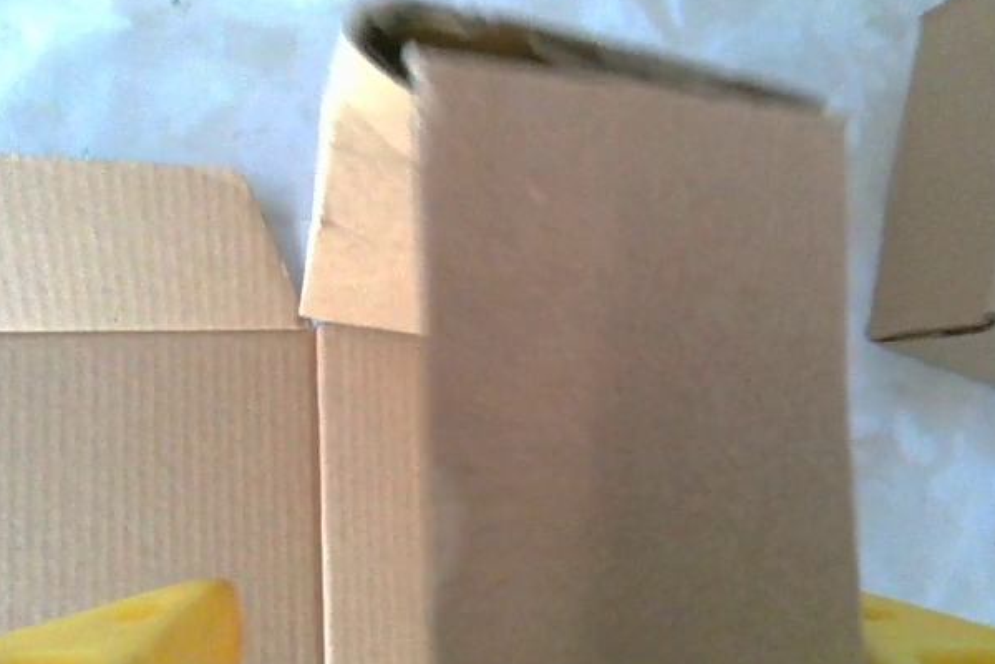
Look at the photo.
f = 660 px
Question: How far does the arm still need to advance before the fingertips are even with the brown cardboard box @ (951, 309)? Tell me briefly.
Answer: About 5.7 inches.

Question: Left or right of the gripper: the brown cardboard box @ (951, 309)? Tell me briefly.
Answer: My answer: right.

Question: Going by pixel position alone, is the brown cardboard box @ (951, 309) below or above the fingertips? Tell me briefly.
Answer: The brown cardboard box @ (951, 309) appears above the fingertips in the picture.

